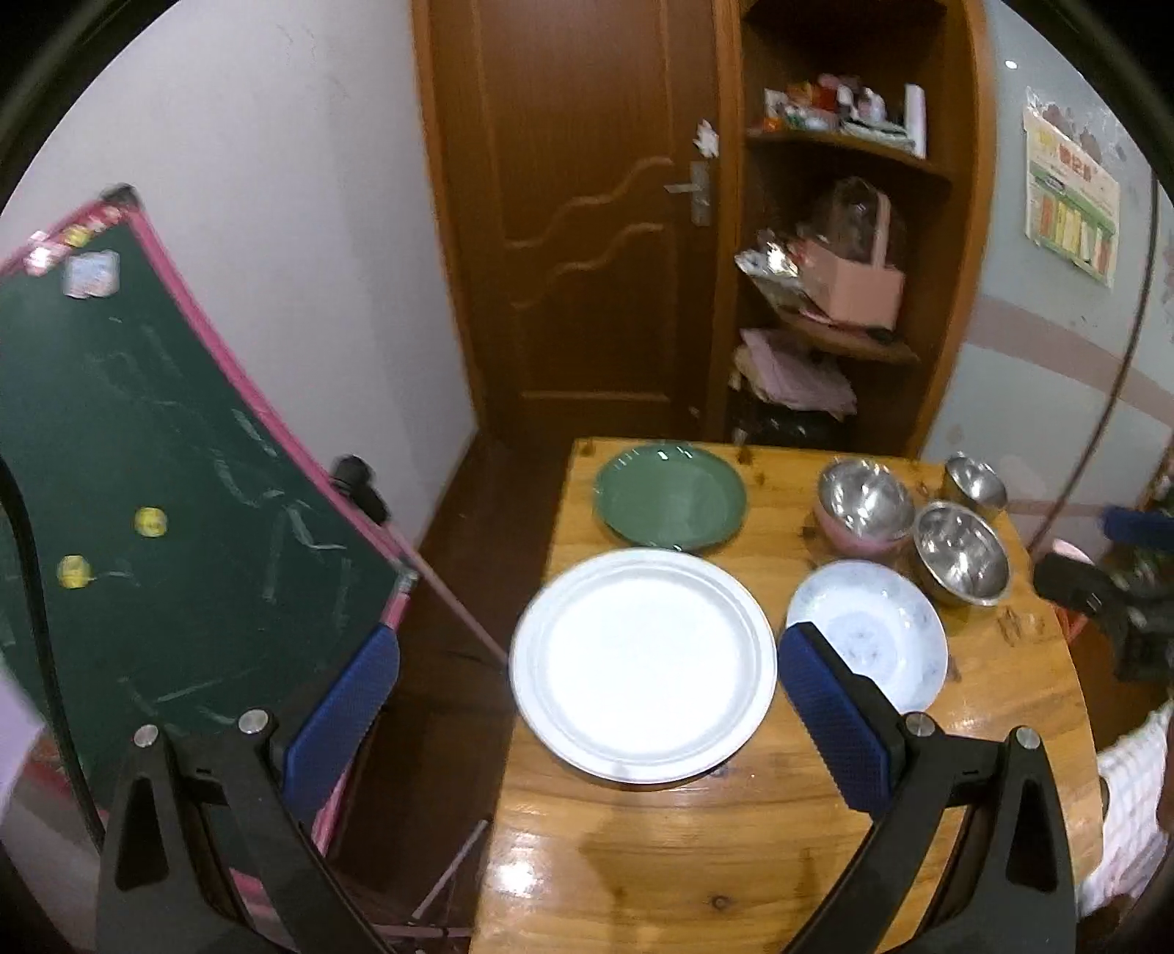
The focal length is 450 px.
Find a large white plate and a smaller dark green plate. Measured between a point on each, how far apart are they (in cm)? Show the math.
Large white plate: pixel (642, 664), depth ~ 37.7 cm
Smaller dark green plate: pixel (662, 494), depth ~ 52.4 cm
Offset across the image ~ 15.5 cm
Depth offset = 52.4 - 37.7 = 14.7 cm
Total distance = sqrt(offset across the image**2 + depth offset**2) = sqrt(15.5**2 + 14.7**2) = 21.4 cm
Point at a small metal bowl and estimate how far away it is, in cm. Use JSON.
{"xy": [862, 508], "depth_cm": 44.4}
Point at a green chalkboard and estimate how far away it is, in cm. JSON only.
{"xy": [263, 588], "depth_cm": 39.8}
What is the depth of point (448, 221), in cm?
117.6
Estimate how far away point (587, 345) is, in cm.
145.9
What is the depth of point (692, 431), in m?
1.630
